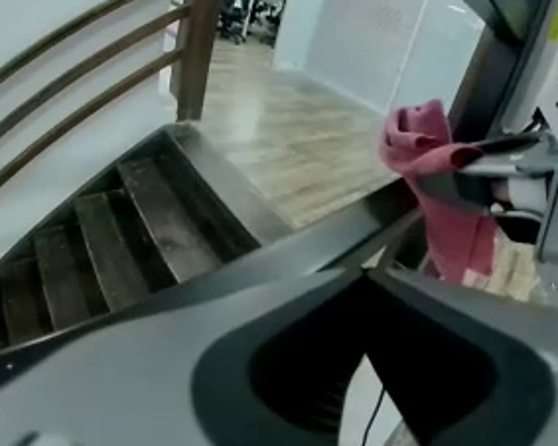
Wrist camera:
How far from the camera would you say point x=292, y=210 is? About 110.2 cm
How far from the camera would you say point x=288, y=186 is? About 121.7 cm
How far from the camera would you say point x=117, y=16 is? About 98.5 cm
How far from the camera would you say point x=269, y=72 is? About 257.7 cm
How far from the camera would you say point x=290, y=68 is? About 279.9 cm
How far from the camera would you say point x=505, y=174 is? About 11.9 cm
